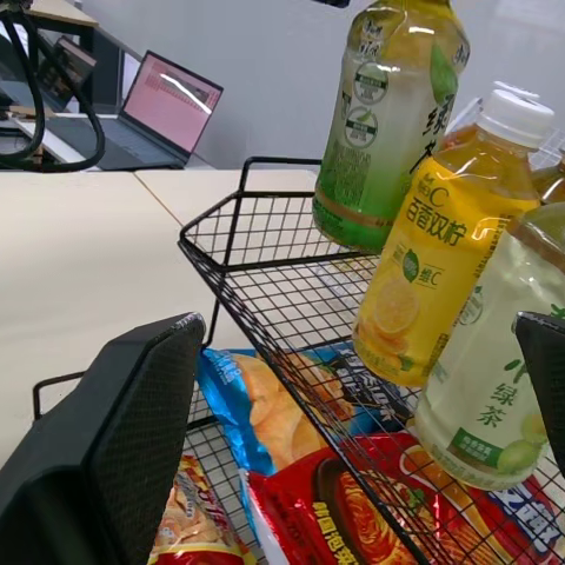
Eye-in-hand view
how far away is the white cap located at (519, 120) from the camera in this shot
Roughly 20.1 centimeters
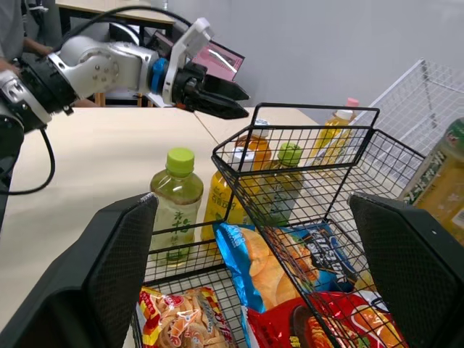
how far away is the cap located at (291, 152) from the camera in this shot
Roughly 37.3 centimeters
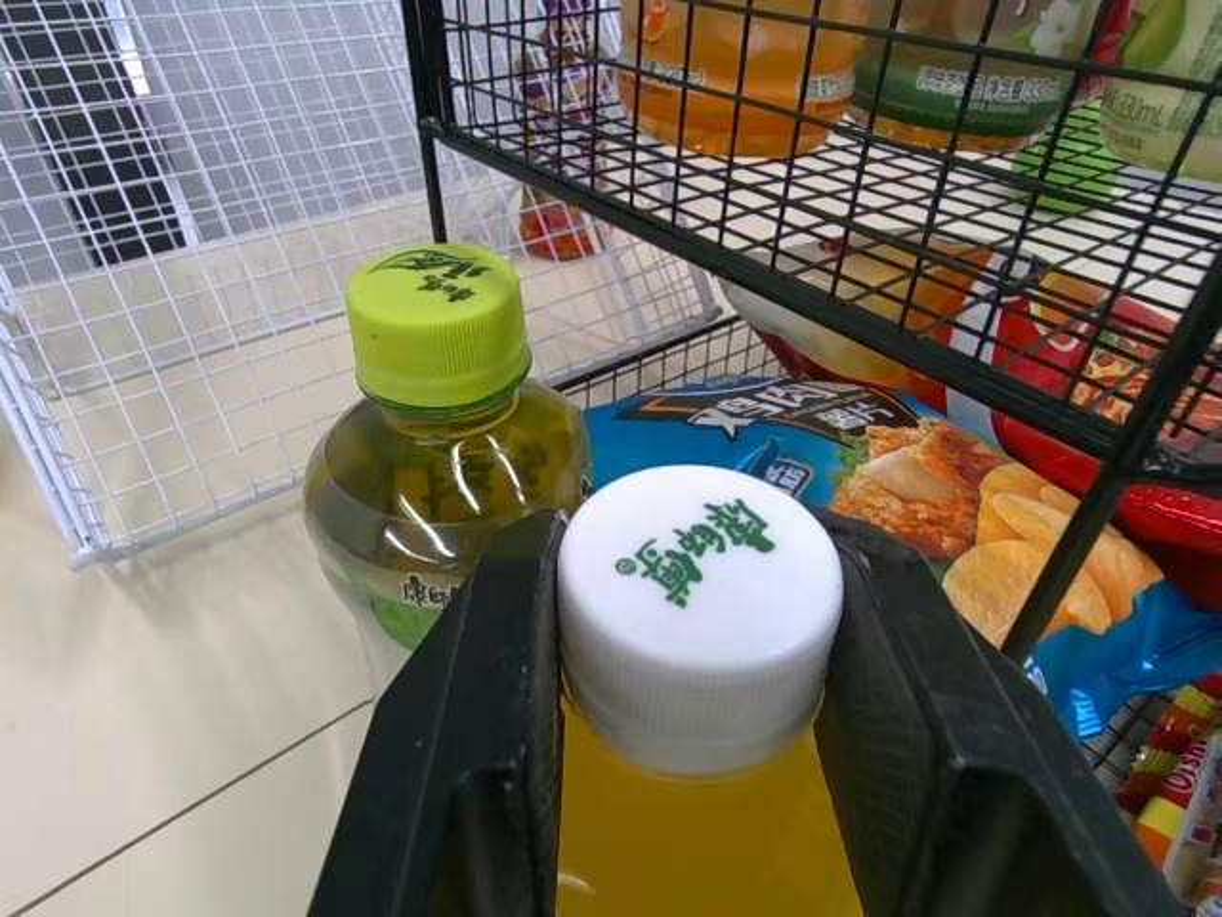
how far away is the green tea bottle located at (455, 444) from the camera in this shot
Roughly 13.9 centimeters
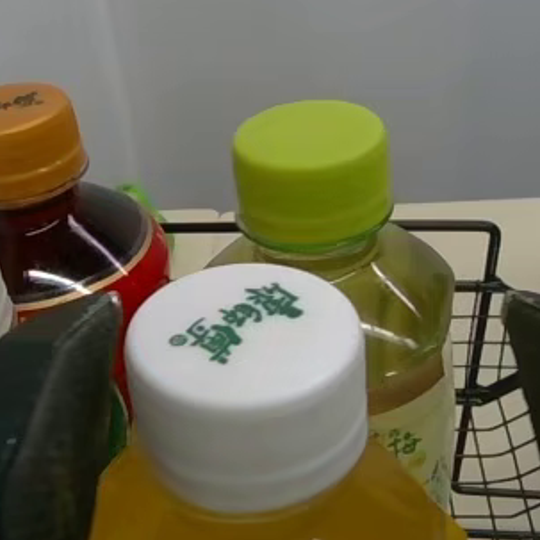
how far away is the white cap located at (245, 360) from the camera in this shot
Roughly 7.9 centimeters
